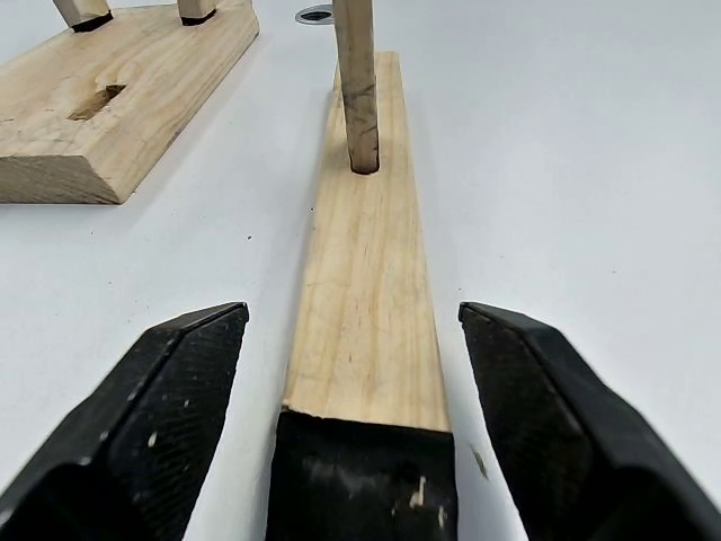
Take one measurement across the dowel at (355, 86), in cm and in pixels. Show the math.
Actual size ≈ 1.0 cm
Edges: (342, 88), (375, 85)
Apparent size = √((375 − 342)² + (88 − 85)²) = 33 px
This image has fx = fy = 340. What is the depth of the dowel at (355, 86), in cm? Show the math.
Distance from the camera = focal length × actual size ÷ apparent size = 340 × 1.0 ÷ 33 = 10.3 cm
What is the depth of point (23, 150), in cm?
14.4
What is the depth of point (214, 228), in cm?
14.9
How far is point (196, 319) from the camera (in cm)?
8.2
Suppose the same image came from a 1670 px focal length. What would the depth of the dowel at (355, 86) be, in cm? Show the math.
Distance from the camera = focal length × actual size ÷ apparent size = 1670 × 1.0 ÷ 33 = 50.6 cm
